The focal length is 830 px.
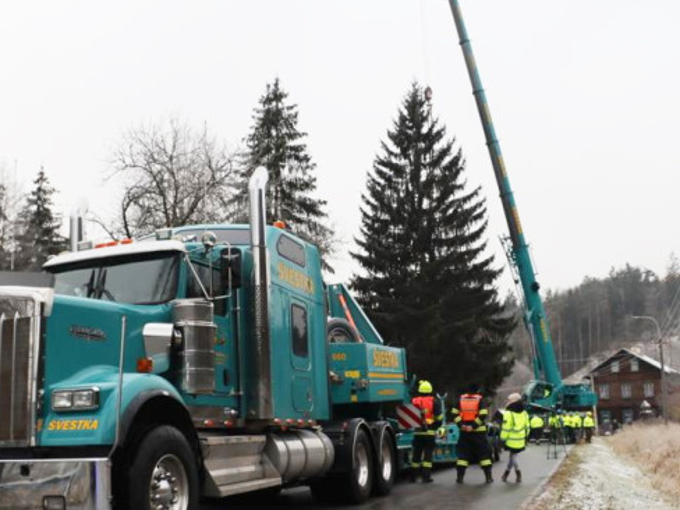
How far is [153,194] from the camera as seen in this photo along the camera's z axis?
30.6 m

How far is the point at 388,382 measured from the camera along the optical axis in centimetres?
1298

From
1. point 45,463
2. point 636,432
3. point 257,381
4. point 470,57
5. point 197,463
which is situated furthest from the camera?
point 636,432

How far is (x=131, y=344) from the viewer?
7.36 m

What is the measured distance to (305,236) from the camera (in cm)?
3465

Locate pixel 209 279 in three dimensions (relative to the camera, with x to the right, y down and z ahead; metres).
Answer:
(-1.32, 0.25, 8.38)

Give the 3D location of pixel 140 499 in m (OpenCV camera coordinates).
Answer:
(-1.50, 1.83, 6.16)

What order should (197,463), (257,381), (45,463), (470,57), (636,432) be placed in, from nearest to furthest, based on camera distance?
(45,463) → (197,463) → (257,381) → (470,57) → (636,432)

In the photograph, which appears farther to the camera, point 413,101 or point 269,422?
point 413,101

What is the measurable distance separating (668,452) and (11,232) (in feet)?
110

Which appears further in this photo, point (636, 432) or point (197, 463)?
point (636, 432)

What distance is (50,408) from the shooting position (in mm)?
6262

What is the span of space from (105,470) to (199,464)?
4.77 feet

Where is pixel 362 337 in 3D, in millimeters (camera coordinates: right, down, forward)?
(381, 1384, 13886)

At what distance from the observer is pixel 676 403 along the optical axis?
66.0 meters

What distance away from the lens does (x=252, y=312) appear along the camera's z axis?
29.0 feet

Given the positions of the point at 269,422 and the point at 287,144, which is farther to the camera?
the point at 287,144

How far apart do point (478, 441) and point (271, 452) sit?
20.6ft

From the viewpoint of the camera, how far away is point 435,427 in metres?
15.1

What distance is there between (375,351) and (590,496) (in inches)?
141

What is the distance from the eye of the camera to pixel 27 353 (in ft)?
20.8

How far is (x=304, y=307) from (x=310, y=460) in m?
1.92

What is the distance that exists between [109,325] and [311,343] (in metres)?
3.92
